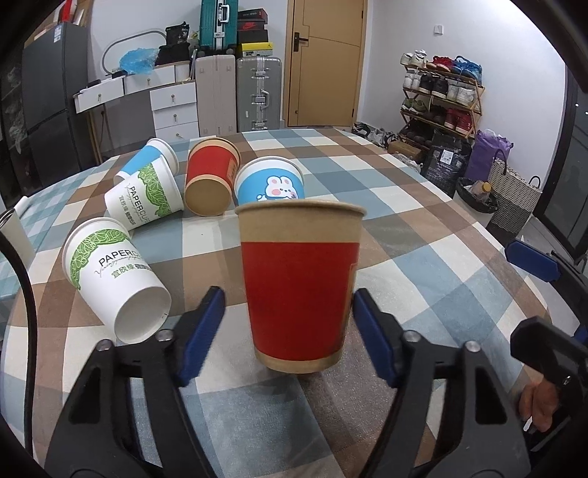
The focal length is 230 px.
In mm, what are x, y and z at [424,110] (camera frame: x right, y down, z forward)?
(1277, -1154, 1625)

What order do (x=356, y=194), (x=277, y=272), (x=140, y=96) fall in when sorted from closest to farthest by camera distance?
(x=277, y=272) < (x=356, y=194) < (x=140, y=96)

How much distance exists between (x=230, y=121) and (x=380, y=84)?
188.9 cm

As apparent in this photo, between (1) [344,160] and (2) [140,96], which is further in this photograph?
(2) [140,96]

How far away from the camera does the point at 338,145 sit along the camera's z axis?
1.746ft

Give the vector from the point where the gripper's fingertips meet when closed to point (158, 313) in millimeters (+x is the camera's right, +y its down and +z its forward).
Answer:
(-102, 29, 18)

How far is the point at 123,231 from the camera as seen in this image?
0.168 metres

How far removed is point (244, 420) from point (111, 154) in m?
2.573

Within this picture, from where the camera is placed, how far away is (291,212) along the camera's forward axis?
94 millimetres

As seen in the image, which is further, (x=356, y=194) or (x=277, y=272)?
(x=356, y=194)

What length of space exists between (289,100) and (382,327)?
2.724m

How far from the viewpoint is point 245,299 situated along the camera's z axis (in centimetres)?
19.6

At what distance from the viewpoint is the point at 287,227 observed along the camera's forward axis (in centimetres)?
9.5

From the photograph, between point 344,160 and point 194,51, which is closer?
point 344,160

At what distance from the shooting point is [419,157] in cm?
167.3

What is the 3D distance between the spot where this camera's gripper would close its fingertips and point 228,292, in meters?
0.090

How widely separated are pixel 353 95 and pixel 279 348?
3.101 metres

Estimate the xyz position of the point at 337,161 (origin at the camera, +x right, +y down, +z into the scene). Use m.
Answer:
(0.101, -0.148, 0.448)

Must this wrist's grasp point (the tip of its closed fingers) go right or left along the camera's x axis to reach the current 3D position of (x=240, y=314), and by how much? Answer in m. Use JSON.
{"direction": "left", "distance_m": 0.041}

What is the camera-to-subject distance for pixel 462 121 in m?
1.262

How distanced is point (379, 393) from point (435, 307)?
11.3 centimetres

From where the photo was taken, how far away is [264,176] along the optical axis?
8.40 inches

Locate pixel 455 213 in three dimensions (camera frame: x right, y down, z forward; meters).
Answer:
(0.304, -0.035, 0.332)

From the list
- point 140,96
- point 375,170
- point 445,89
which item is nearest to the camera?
point 375,170

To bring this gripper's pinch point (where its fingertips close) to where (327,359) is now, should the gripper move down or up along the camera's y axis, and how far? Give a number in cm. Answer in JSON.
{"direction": "down", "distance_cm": 3.5}

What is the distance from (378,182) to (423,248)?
6.84 inches

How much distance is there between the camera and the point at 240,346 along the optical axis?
16.1 centimetres
